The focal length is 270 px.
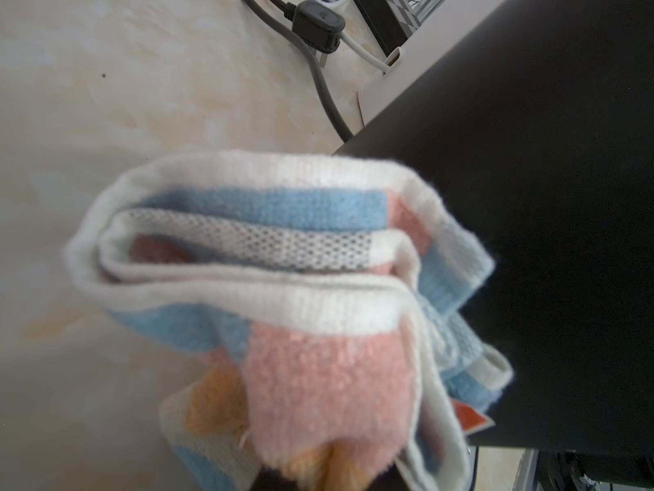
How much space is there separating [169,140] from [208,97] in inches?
1.76

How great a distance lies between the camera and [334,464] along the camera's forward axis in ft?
0.18

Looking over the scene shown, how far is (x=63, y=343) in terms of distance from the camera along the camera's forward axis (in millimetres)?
97

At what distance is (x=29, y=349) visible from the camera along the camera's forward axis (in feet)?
0.30

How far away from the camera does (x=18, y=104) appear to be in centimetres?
11.0

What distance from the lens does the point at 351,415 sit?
2.00 inches

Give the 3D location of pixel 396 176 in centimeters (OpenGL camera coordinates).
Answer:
(1.5, 1.4, -5.8)

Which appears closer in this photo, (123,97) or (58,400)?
(58,400)

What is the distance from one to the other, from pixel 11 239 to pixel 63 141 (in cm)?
4.4

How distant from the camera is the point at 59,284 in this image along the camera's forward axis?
0.10 metres

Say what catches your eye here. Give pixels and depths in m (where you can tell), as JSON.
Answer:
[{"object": "black plug", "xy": [317, 25], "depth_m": 0.236}, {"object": "cloth", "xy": [294, 298]}, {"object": "black coffee machine", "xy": [578, 213]}]

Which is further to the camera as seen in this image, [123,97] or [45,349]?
[123,97]

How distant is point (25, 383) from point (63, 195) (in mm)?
64

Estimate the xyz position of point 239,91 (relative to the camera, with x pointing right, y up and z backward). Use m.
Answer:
(-0.061, 0.101, -0.191)

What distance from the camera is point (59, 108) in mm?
119

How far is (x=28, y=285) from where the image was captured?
0.315 feet

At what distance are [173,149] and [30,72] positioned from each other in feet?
0.19

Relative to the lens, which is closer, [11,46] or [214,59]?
[11,46]
